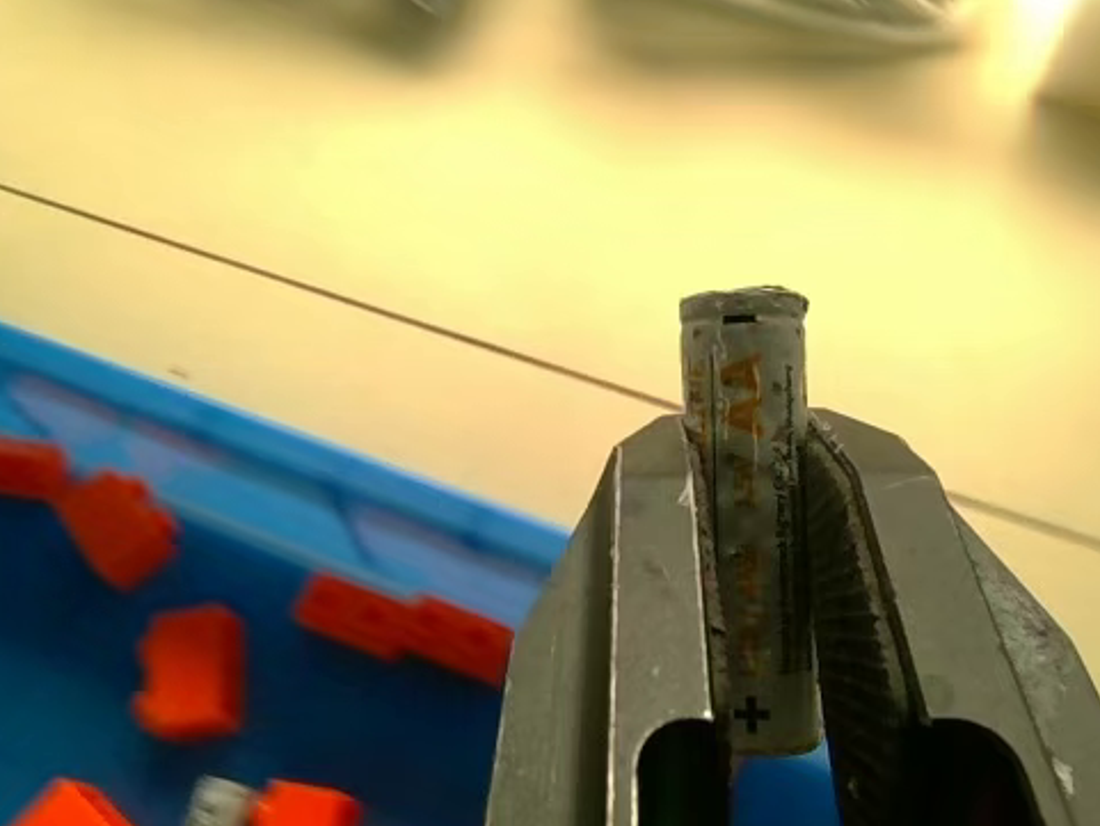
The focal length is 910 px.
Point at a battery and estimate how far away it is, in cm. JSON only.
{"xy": [746, 502], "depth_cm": 9.0}
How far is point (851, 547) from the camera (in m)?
0.072
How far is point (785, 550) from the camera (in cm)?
9.0
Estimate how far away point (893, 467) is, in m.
0.080
